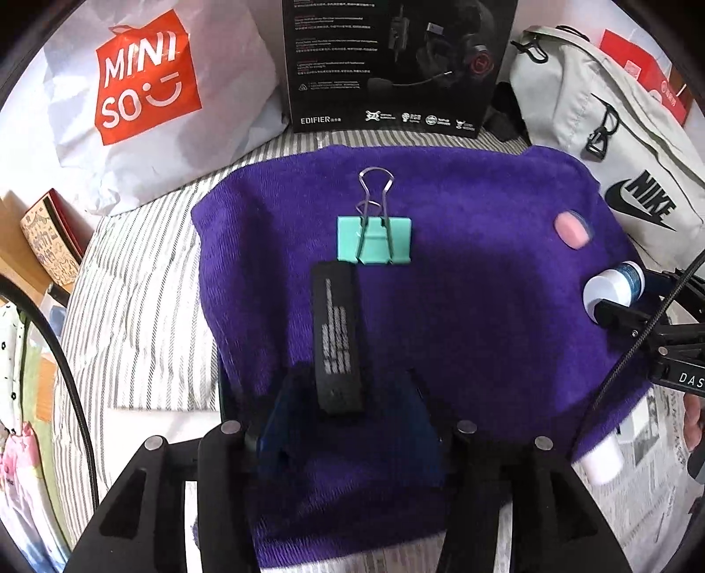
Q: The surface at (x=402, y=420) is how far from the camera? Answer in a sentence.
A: The distance between the lens and the surface at (x=402, y=420) is 0.117 meters.
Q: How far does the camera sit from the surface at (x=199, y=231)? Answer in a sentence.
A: The surface at (x=199, y=231) lies at roughly 0.137 meters from the camera.
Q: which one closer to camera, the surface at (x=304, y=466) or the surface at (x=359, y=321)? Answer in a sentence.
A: In the depth comparison of the surface at (x=304, y=466) and the surface at (x=359, y=321), the closer one is the surface at (x=304, y=466).
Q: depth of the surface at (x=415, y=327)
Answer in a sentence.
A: Seen from the camera, the surface at (x=415, y=327) lies at a depth of 0.139 meters.
